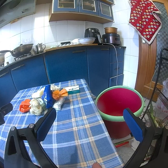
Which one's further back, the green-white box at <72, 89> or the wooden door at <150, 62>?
The wooden door
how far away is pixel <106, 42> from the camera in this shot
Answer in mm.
1114 mm
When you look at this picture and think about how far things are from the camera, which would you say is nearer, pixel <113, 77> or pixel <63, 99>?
Pixel <63, 99>
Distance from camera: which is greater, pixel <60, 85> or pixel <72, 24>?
Pixel <72, 24>
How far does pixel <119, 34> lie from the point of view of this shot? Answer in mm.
1122 mm
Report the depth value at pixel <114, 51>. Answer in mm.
1066 mm
